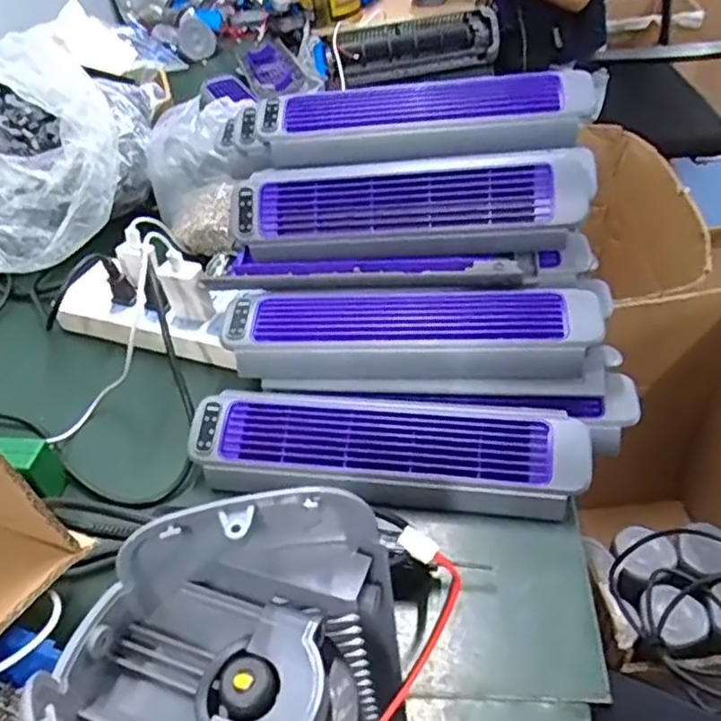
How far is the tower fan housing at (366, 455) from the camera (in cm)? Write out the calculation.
Edges: (188, 434), (593, 468)
Actual span ≈ 31.3 cm
Apparent span = √((593 - 188)² + (468 - 434)²) = 406 px
Focal length ≈ 680 px
Distance from the camera = focal length · actual span / apparent span = 680 · 31.3 / 406 = 52.4 cm
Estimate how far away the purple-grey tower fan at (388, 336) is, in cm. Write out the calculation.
Edges: (220, 336), (605, 336)
Actual span ≈ 31.4 cm
Apparent span = 605 - 220 = 385 px
Distance from the camera = focal length · actual span / apparent span = 680 · 31.4 / 385 = 55.5 cm
